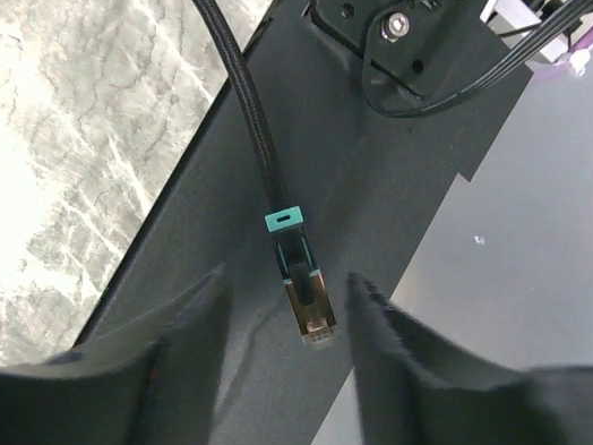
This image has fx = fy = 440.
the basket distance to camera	Not found.
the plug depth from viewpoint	13 cm.
